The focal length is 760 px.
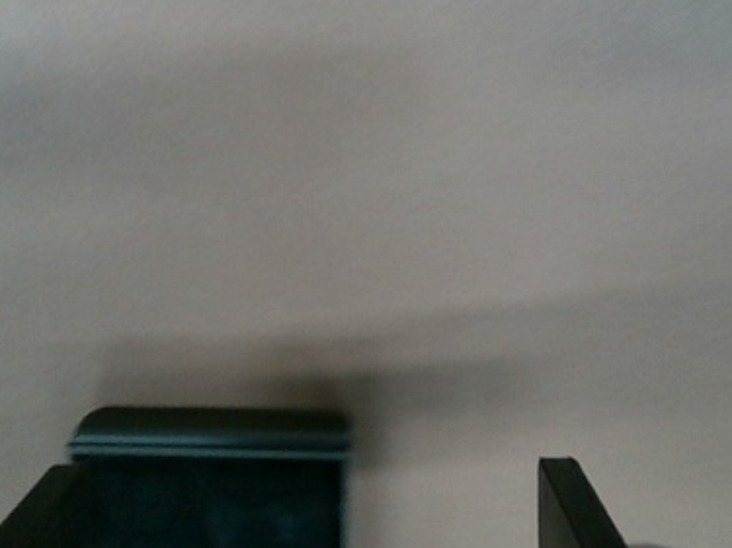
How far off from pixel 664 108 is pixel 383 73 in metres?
0.067

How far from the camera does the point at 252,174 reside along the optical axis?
0.599ft

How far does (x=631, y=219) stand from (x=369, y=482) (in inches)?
3.88

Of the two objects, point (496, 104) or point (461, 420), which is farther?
point (461, 420)

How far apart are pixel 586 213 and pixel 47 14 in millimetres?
137

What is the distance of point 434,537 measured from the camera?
21.7 centimetres

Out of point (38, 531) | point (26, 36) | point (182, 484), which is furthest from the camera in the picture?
point (182, 484)

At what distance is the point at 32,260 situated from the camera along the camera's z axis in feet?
0.626

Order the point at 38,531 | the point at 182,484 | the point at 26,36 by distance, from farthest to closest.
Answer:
the point at 182,484
the point at 26,36
the point at 38,531

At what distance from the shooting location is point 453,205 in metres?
0.184

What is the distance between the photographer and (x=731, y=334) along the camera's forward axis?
195 mm

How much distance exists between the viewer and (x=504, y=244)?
0.616 feet

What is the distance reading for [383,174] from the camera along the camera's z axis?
0.182 metres

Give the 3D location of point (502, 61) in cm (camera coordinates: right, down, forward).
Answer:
(3.2, -5.0, 17.2)

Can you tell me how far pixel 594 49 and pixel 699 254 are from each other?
0.058 meters

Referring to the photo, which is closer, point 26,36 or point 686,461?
point 26,36

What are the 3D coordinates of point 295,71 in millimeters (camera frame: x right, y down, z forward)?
(-17, -48, 174)

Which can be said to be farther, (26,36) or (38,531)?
(26,36)

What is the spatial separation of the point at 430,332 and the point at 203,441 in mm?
63

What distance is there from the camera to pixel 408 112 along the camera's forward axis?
0.177 meters

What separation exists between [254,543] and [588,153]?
12.9 centimetres

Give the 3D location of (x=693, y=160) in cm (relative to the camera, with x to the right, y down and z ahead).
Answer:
(7.9, -2.7, 18.0)

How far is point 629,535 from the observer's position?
21.6 cm
